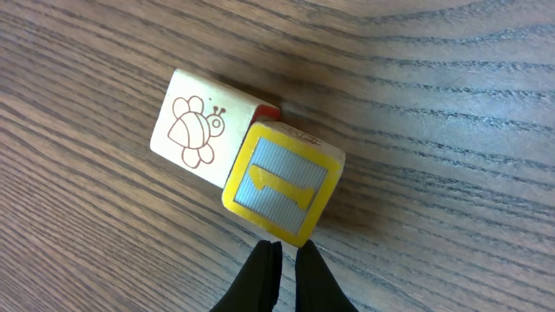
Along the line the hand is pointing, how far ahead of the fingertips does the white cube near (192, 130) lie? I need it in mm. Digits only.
13
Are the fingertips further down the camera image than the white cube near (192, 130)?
yes
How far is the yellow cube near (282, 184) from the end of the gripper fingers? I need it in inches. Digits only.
1.2
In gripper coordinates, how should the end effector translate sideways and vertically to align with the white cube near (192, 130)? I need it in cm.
2.6 left, 4.0 up
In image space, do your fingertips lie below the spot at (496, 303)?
no
